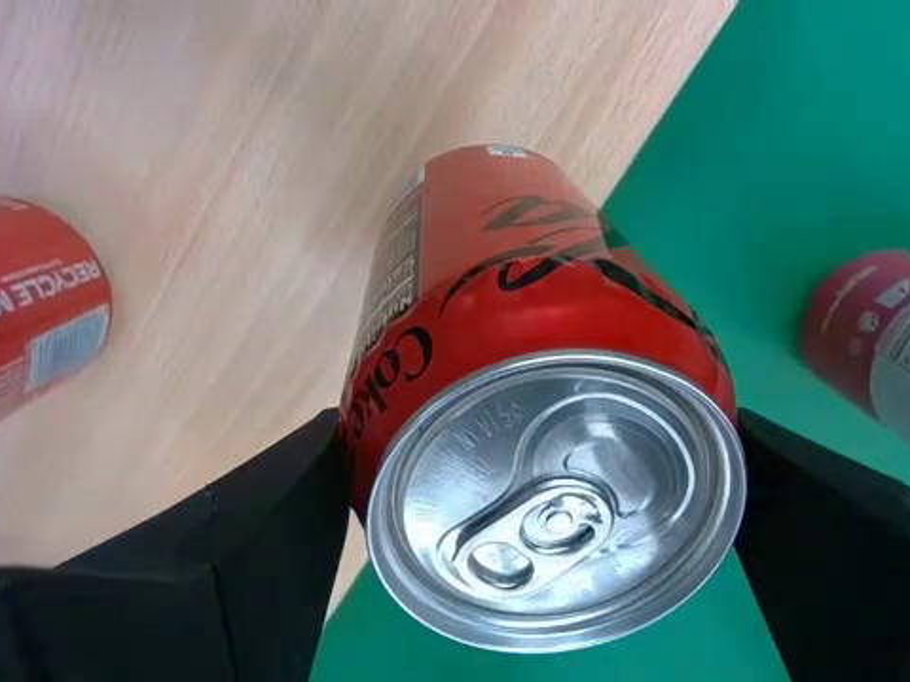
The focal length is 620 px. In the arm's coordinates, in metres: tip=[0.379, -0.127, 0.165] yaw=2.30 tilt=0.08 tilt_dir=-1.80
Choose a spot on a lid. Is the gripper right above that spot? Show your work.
Lid: pixel (558, 499)
Where the gripper would land: (548, 444)
Gap right in the picture ~ 0.000 m
Gap up in the picture ~ 0.000 m
Picture right, in the arm's axes = (cos(yaw), sin(yaw)) = (cos(2.30), sin(2.30)) = (-0.666, 0.746)
Picture up, in the arm's axes = (-sin(yaw), cos(yaw)) = (-0.746, -0.666)
Move = gap right * picture right + gap up * picture up = 0.000 * (-0.666, 0.746) + 0.000 * (-0.746, -0.666) = (0.000, 0.000) m
New position = tip + move = (0.379, -0.127) + (0.000, 0.000) = (0.379, -0.127) m
Length of the move = sqrt(0.000**2 + 0.000**2) = 0.000 m
Lined up (within 0.02 m)? 0.000 < 0.02, so yes
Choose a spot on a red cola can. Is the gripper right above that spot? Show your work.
Red cola can: pixel (541, 436)
Where the gripper would land: (548, 444)
Gap right in the picture ~ -0.003 m
Gap up in the picture ~ 0.010 m
Picture right, in the arm's axes = (cos(yaw), sin(yaw)) = (cos(2.30), sin(2.30)) = (-0.666, 0.746)
Picture up, in the arm's axes = (-sin(yaw), cos(yaw)) = (-0.746, -0.666)
Move = gap right * picture right + gap up * picture up = -0.003 * (-0.666, 0.746) + 0.010 * (-0.746, -0.666) = (-0.005, -0.009) m
New position = tip + move = (0.379, -0.127) + (-0.005, -0.009) = (0.374, -0.136) m
Length of the move = sqrt((-0.005)**2 + (-0.009)**2) = 0.010 m
Lined up (within 0.02 m)? 0.010 < 0.02, so yes
